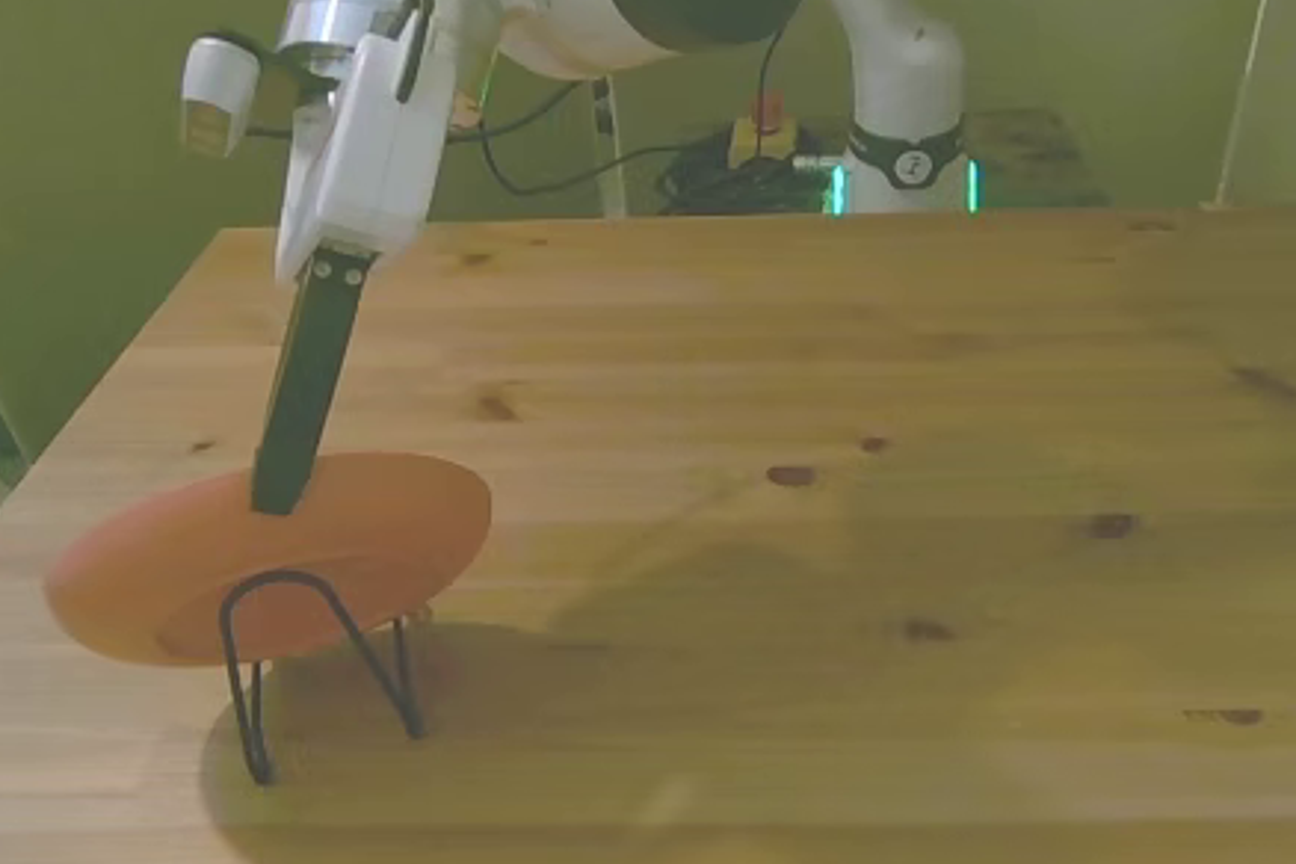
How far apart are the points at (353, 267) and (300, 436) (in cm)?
6.9
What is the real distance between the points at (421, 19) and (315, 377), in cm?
15.0
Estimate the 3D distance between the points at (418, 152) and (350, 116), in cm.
2.5
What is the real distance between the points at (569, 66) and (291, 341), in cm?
19.5
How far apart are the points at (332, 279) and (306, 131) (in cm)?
10.7
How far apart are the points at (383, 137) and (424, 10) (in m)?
0.047
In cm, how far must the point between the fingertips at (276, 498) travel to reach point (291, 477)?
1.3
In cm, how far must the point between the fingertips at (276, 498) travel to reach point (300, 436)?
2.8
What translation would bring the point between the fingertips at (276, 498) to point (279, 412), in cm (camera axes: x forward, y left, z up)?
-0.9, -0.5, 3.5
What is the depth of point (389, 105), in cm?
39.3
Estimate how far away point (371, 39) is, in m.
0.398
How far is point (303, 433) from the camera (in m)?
0.452
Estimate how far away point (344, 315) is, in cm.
45.4
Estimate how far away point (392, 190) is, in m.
0.388
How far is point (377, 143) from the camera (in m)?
0.388
